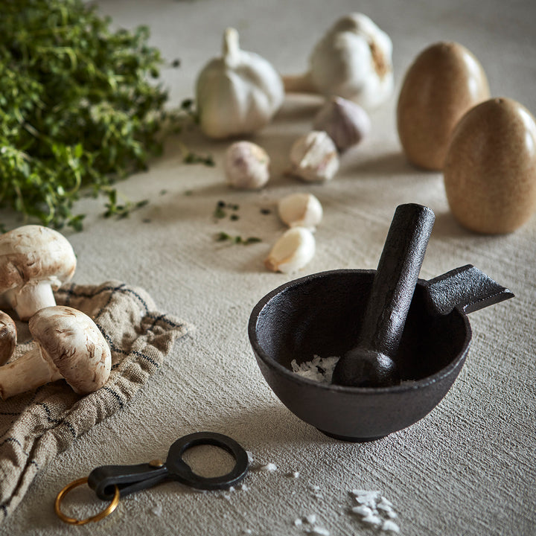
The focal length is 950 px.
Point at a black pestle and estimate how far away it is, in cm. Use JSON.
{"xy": [388, 301], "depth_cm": 38.5}
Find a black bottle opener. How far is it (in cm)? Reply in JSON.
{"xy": [158, 473], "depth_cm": 37.4}
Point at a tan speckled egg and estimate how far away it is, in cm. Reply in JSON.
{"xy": [437, 100], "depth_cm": 57.4}
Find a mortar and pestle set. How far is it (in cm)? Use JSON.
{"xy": [371, 336], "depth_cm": 38.7}
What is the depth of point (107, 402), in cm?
41.0
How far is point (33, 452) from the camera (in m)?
0.388
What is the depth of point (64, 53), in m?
0.610
